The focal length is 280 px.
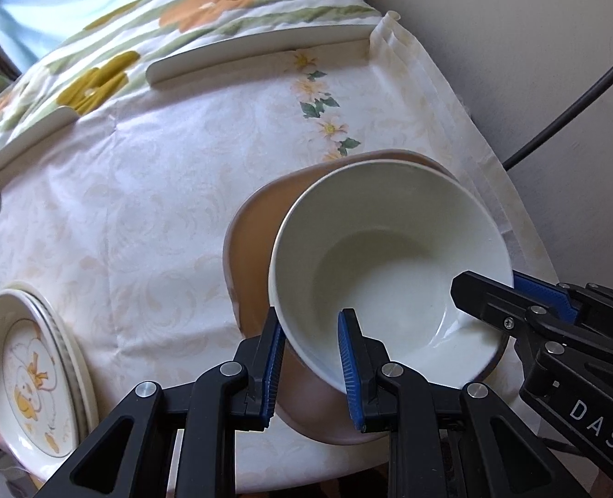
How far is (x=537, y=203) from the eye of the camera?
47.2cm

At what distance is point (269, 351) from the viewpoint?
8.6 cm

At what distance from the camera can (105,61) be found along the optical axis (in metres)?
0.496

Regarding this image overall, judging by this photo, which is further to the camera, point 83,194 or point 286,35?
point 286,35

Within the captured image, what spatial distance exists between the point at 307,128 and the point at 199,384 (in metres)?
0.219

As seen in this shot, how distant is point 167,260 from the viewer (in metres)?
0.197

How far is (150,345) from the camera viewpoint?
0.584 feet

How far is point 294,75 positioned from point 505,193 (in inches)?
8.80

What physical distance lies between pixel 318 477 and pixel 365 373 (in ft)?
0.494

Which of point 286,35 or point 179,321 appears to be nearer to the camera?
point 179,321

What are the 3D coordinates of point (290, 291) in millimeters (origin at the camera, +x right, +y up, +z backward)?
(-7, -18, -118)

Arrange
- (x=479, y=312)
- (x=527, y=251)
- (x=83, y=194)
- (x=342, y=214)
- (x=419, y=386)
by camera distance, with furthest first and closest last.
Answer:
(x=83, y=194) → (x=527, y=251) → (x=342, y=214) → (x=479, y=312) → (x=419, y=386)

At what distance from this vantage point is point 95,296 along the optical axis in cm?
18.5

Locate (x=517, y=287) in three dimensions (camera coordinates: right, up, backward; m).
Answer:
(0.098, -0.018, -0.105)

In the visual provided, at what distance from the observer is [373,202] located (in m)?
0.135

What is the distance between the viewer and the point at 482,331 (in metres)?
0.109

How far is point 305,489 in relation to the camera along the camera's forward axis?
156mm

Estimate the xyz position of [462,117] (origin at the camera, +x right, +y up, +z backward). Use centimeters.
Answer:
(11.7, 9.9, -17.4)

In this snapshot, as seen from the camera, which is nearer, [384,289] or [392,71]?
[384,289]

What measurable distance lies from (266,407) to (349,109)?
0.248m

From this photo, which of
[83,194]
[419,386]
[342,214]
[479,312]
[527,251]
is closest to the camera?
[419,386]

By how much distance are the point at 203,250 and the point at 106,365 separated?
12.7 cm

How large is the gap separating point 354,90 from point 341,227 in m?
0.183
